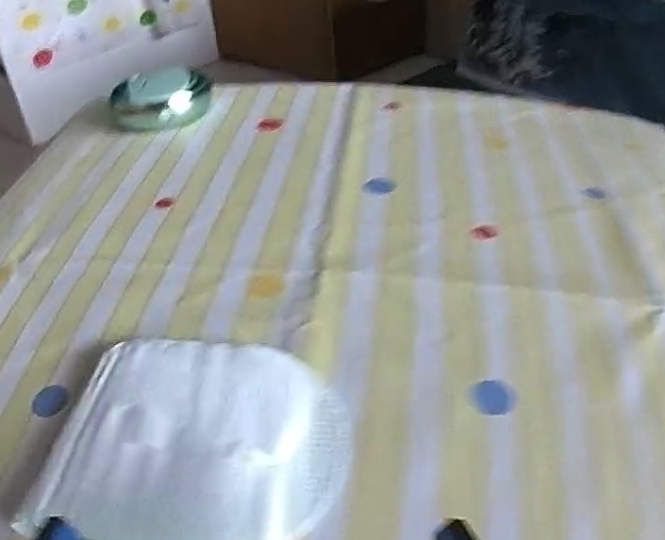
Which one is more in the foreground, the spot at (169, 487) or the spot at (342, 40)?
Should be the spot at (169, 487).

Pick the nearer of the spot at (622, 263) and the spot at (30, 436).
The spot at (30, 436) is closer.

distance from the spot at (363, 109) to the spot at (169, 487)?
Best guess: 27.9 cm.

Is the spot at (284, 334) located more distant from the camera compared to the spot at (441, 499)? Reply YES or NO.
YES

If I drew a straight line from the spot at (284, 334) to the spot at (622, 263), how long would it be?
roughly 16.1 cm

